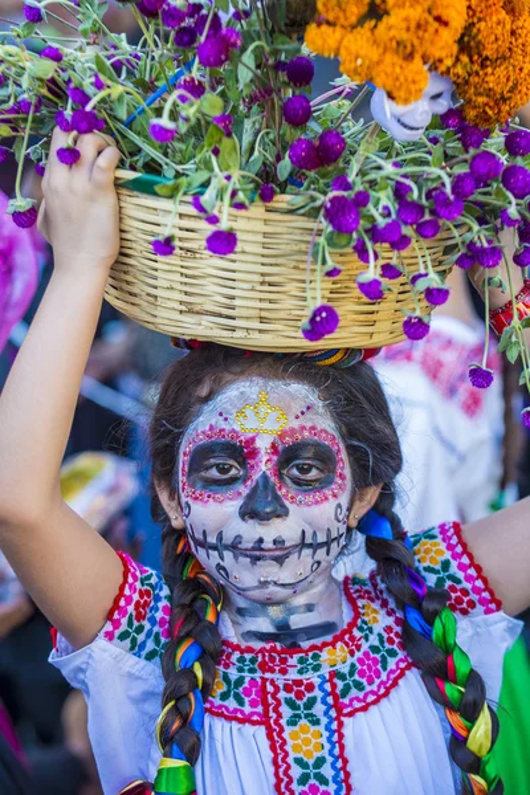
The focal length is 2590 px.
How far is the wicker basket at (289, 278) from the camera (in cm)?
159.3
